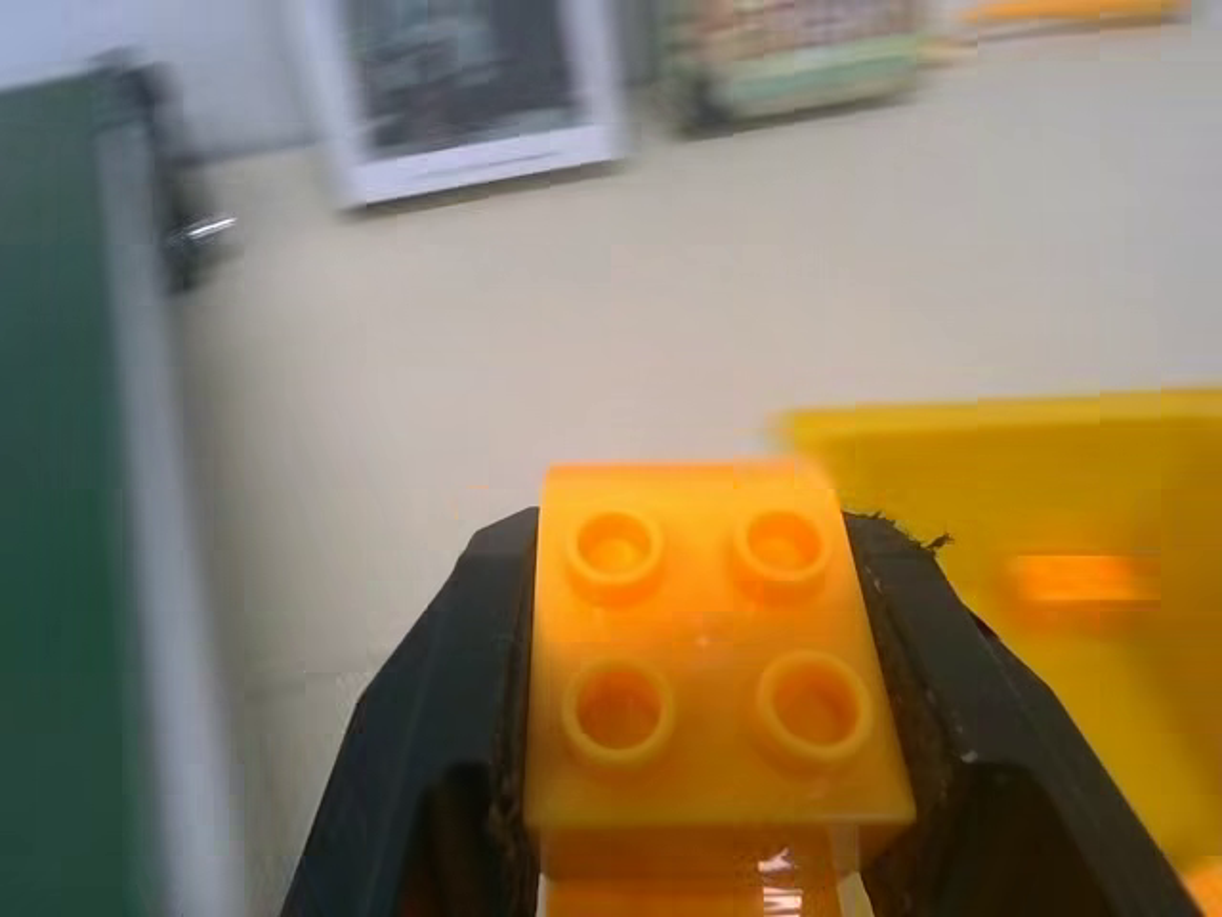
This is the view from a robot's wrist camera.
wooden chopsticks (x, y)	no wooden chopsticks in view
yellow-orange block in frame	yes
